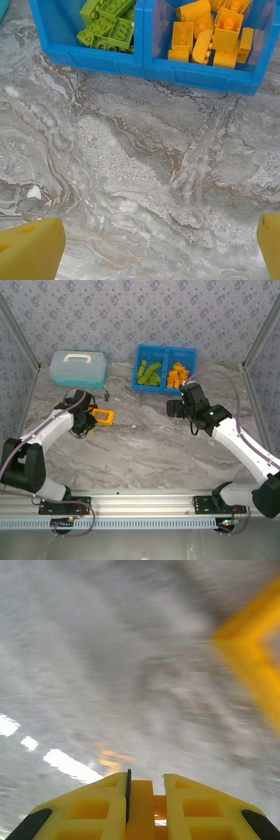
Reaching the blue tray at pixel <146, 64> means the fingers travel 1.6 cm left, 3.4 cm up and 24.5 cm forward.
